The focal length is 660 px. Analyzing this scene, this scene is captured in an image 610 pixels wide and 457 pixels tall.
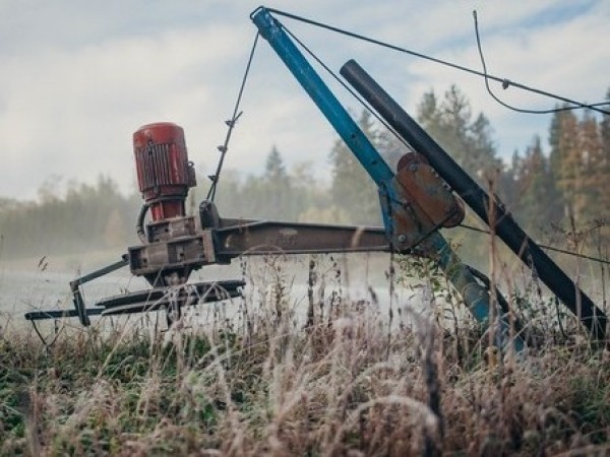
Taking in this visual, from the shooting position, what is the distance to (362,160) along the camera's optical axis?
482 centimetres

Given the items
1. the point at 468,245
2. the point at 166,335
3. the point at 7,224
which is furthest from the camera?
the point at 7,224

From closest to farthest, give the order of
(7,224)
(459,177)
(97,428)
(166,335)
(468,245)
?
(97,428) → (166,335) → (459,177) → (468,245) → (7,224)

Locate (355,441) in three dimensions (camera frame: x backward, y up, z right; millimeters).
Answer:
(-2824, -914, 216)

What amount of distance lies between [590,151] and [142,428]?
40.0 m

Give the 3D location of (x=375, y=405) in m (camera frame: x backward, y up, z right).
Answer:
(-3.06, -0.83, 0.33)

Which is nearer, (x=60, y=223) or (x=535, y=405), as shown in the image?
(x=535, y=405)

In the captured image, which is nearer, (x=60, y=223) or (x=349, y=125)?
(x=349, y=125)

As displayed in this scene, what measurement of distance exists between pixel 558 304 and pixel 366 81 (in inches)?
87.4

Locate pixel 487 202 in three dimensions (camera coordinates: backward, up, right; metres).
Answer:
(-4.71, 0.19, 1.31)

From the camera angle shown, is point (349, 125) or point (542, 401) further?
point (349, 125)

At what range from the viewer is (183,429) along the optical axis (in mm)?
2867

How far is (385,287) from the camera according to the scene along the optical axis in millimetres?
28953

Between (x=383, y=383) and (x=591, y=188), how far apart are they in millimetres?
37973

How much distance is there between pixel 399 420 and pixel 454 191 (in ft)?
7.88

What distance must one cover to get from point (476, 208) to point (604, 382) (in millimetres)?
1505

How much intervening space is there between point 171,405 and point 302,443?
735 mm

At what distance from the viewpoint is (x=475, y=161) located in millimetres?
46500

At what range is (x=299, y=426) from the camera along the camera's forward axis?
2949mm

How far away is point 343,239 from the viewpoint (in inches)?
191

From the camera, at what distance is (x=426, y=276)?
15.2 ft

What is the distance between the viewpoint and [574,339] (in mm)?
4703

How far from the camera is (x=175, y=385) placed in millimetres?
3625
